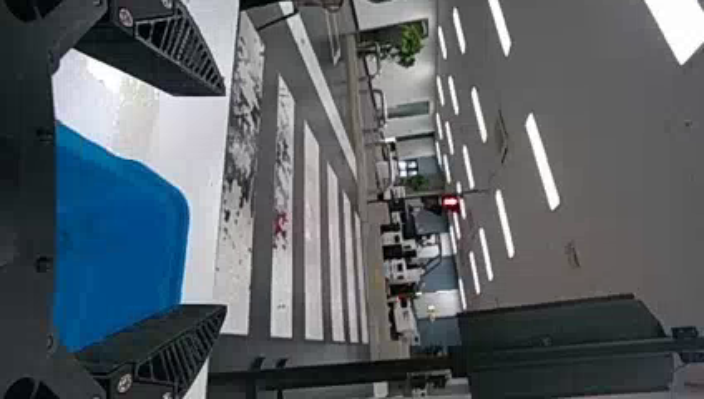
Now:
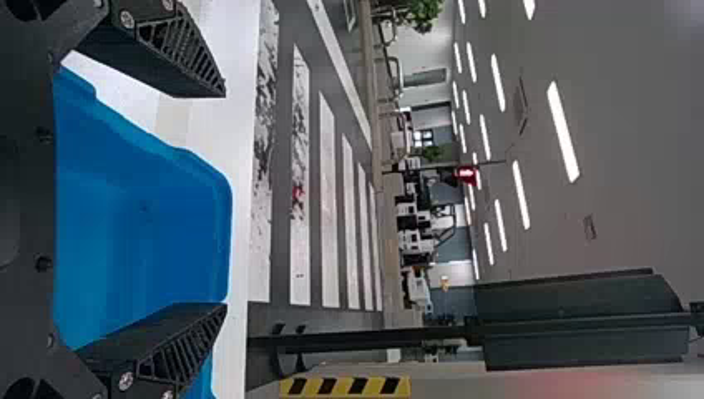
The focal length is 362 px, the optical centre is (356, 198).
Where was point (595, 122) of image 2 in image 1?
[572, 151]
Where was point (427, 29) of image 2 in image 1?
[410, 63]
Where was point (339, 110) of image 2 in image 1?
[324, 139]
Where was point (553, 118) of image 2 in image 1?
[533, 148]
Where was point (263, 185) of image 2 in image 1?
[244, 213]
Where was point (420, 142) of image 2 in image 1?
[405, 171]
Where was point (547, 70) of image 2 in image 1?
[527, 106]
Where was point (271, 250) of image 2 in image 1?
[251, 280]
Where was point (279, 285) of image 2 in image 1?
[259, 316]
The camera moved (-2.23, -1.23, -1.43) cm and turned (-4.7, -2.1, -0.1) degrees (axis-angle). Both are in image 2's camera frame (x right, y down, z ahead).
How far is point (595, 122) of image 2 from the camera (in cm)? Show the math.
Match in image 1: (572, 151)
Lens distortion: small
With the camera's turn undone = (572, 151) rotated by (4.7, 2.1, 0.1) degrees = (594, 119)
Shift in y = 119 - 122 = -3 px, too small to triangulate
Depth ≈ 342.0 cm
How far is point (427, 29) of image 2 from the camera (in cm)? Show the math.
Match in image 1: (410, 63)
Lens distortion: small
With the camera's turn undone = (410, 63) rotated by (4.7, 2.1, 0.1) degrees = (426, 27)
Shift in y = 27 - 29 = -2 px, too small to triangulate
Depth ≈ 710.7 cm
